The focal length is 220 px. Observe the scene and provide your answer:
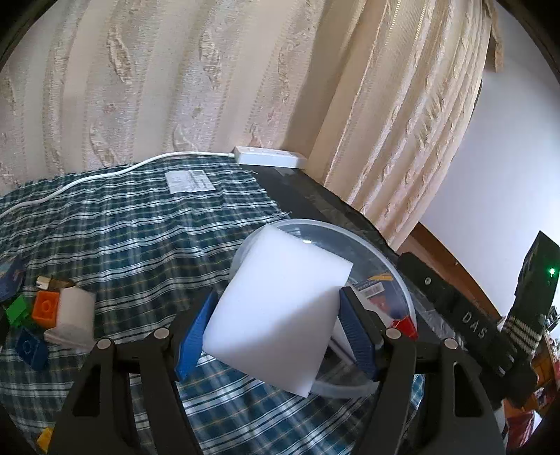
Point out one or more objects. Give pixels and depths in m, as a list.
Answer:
- white sponge [277, 312]: 0.104 m

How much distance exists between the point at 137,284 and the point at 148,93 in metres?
0.311

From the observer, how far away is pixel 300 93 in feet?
1.414

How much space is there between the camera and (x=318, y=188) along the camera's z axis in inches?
18.75

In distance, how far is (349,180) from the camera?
23.47 inches

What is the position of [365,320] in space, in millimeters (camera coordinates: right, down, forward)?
(39, 38, 82)

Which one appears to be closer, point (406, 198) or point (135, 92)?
point (135, 92)

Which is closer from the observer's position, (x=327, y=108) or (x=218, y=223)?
(x=218, y=223)

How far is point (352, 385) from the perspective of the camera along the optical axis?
16.5 centimetres

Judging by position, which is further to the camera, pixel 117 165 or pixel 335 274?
pixel 117 165

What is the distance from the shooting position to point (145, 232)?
0.771 ft

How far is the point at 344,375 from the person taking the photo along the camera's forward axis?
0.173 metres

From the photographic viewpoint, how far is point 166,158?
381 mm

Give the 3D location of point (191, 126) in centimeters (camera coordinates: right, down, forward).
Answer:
(-16.5, -21.0, 35.7)

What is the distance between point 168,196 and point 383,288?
32.4 cm

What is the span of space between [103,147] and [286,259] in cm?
40.7

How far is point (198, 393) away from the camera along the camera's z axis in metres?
0.129

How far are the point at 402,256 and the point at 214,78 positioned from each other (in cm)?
39.7
